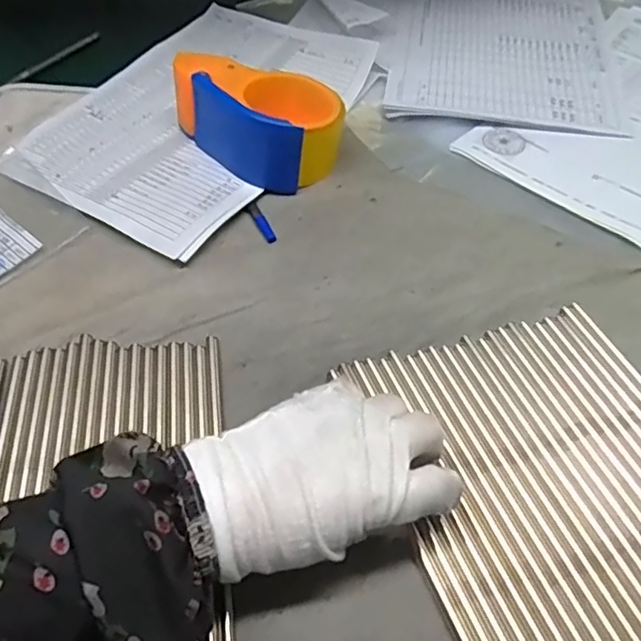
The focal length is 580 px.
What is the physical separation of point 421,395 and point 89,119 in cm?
38.9

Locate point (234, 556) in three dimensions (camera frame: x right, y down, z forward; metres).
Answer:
(-0.035, 0.096, 0.237)

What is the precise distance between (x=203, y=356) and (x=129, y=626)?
0.173 metres

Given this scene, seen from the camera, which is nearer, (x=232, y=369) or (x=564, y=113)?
(x=232, y=369)

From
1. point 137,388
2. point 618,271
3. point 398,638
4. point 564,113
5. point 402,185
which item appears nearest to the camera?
point 398,638

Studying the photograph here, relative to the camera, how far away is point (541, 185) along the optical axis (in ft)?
1.499

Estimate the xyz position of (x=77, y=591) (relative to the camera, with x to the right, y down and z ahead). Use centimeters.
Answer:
(-8.8, 9.8, 21.2)

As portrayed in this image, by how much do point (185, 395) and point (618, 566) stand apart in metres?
0.246

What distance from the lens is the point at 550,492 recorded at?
30.8cm

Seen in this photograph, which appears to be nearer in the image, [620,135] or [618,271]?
[618,271]

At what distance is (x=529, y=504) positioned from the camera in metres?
0.304

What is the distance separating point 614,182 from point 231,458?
37.7cm

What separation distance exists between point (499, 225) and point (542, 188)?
0.189 feet

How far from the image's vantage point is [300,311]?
0.386m

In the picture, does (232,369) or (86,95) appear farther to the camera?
(86,95)

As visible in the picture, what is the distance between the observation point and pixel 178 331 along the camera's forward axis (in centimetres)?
37.9

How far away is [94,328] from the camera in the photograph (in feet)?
1.251

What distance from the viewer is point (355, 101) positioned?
53.1 centimetres

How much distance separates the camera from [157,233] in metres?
0.415

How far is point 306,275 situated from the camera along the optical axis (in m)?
0.405

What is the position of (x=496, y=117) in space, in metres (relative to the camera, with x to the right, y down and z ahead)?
(0.154, -0.177, 0.509)

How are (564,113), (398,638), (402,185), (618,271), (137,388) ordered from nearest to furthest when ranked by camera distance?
1. (398,638)
2. (137,388)
3. (618,271)
4. (402,185)
5. (564,113)

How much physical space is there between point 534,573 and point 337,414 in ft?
0.410
